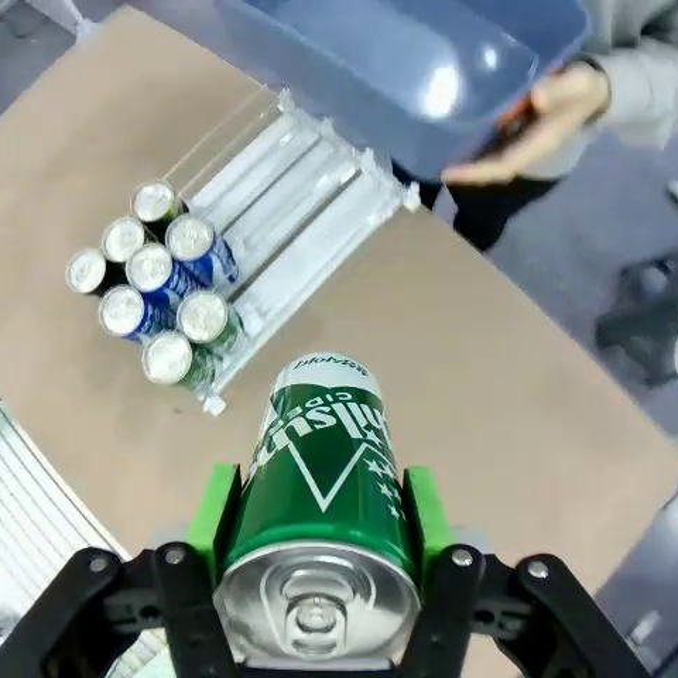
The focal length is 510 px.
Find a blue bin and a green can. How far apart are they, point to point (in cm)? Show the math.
Blue bin: at (415, 78), depth ≈ 41.9 cm
Green can: at (318, 578), depth ≈ 9.6 cm
Gap in the image plane ≈ 31.2 cm
Depth gap = 41.9 - 9.6 = 32.3 cm
Total distance = sqrt(gap in the image plane^2 + depth gap^2) = sqrt(31.2^2 + 32.3^2) = 44.9 cm
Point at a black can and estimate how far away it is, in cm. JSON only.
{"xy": [92, 276], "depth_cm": 52.2}
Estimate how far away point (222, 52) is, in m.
1.690
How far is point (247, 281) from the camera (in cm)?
63.5
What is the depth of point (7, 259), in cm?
67.5
